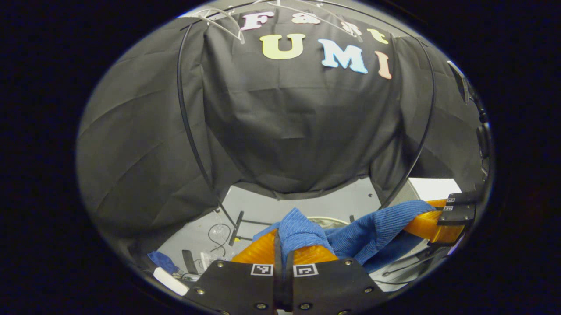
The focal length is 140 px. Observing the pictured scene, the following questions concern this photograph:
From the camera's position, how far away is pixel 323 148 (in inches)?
33.19

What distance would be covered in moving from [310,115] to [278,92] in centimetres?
23.8

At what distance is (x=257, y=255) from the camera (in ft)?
0.26

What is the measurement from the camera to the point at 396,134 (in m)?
0.77

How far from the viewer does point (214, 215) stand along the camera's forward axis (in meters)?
0.99

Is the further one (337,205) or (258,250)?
(337,205)

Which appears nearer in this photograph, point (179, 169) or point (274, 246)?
point (274, 246)

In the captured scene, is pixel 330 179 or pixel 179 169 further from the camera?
pixel 330 179

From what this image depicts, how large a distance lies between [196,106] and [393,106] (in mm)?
1357

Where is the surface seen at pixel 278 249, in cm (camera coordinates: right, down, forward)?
(-0.1, 8.2, 9.2)

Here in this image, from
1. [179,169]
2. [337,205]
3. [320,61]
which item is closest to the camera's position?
[320,61]

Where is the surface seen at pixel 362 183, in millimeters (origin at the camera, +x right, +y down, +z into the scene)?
(701, 234, 1041)

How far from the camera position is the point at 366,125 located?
2.498 ft

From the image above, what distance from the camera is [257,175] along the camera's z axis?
41.21 inches

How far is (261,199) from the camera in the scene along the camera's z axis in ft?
3.41

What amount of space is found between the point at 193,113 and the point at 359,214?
145.9cm

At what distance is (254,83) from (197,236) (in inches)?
51.92

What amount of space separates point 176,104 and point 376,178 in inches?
62.05

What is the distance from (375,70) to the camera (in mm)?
556

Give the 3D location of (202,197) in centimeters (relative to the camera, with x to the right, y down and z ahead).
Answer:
(-60.6, 32.9, 93.7)

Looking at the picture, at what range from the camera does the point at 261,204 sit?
3.323ft

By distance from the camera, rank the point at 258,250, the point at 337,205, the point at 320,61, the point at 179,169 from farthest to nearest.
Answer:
the point at 337,205 → the point at 179,169 → the point at 320,61 → the point at 258,250

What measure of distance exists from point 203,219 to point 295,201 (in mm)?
789
